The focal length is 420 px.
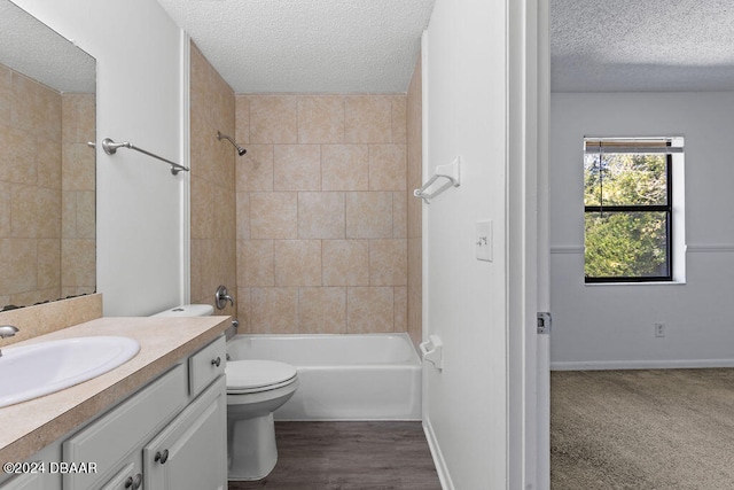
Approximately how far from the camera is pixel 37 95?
131 centimetres

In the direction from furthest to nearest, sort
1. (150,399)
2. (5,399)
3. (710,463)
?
(710,463) → (150,399) → (5,399)

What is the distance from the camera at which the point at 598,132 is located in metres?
3.34

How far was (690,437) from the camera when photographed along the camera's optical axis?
2262 mm

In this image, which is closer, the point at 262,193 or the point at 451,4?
the point at 451,4

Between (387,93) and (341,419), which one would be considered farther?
(387,93)

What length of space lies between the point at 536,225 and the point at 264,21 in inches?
74.2

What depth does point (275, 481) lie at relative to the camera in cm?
189

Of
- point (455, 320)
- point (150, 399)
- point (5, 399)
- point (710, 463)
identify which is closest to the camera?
point (5, 399)

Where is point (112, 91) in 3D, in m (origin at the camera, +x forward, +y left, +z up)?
(1.65, 1.01, 0.61)

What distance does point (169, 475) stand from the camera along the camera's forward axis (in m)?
1.08

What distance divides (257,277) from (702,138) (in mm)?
3723

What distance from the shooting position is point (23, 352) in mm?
1021

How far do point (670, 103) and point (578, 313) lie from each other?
184 centimetres

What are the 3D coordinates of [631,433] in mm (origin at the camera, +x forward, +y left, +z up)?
(2303, -1466, -1043)

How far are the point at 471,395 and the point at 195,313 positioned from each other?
1.32 metres

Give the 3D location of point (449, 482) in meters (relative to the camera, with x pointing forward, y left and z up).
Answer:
(1.75, -0.35, -1.00)

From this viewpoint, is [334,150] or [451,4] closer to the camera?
[451,4]

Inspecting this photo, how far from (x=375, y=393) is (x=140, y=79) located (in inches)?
80.9

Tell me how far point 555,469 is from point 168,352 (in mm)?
1812

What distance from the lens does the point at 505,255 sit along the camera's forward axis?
1.05 m

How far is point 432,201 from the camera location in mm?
2201

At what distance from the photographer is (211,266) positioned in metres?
2.67
